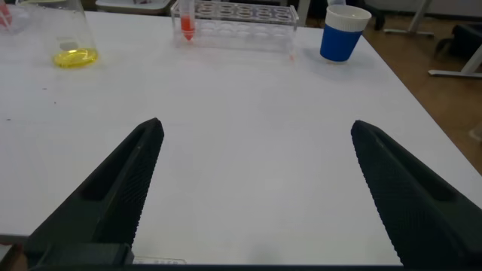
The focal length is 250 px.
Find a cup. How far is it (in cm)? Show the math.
Pixel: (347, 18)
Opposite edges: (324, 30), (359, 36)
Apparent size = √((359 − 324)² + (36 − 30)²) = 36 px
True size ≈ 6.3 cm
Distance from the camera = focal length × true size / apparent size = 250 × 6.3 / 36 = 43.8 cm
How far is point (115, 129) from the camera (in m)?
0.32
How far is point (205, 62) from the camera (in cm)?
46.7
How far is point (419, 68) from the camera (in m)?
2.12
